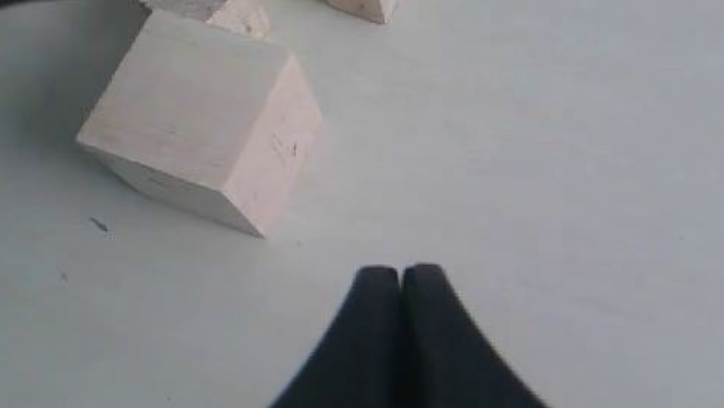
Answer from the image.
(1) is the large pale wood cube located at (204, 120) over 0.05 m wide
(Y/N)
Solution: Y
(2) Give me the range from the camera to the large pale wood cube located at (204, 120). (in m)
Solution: 0.350
